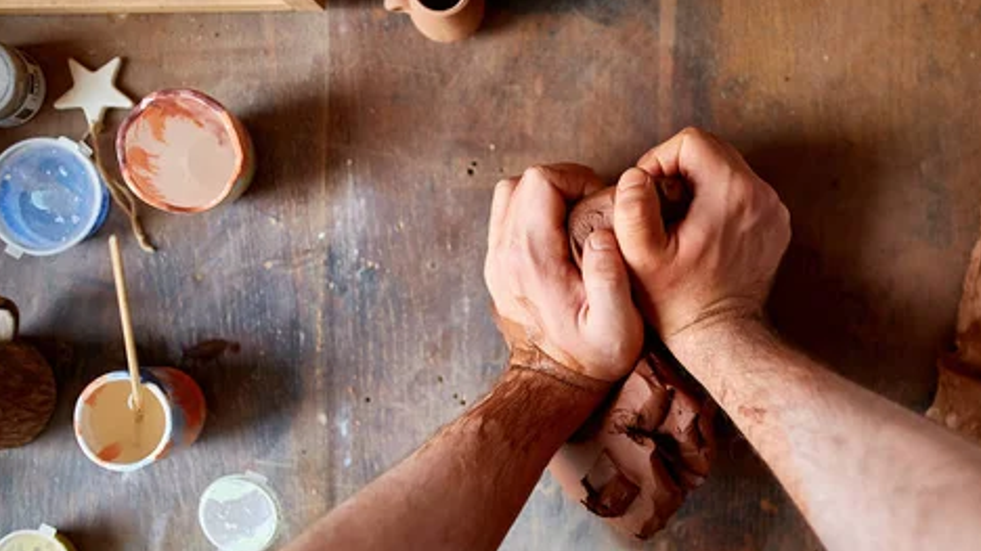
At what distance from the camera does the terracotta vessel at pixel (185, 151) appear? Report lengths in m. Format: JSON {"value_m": 0.668}
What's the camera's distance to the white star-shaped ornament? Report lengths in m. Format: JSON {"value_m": 0.688}
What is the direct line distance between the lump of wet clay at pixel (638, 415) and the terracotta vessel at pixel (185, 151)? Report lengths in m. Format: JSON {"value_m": 0.333}
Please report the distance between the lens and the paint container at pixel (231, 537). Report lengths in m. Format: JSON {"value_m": 0.684}
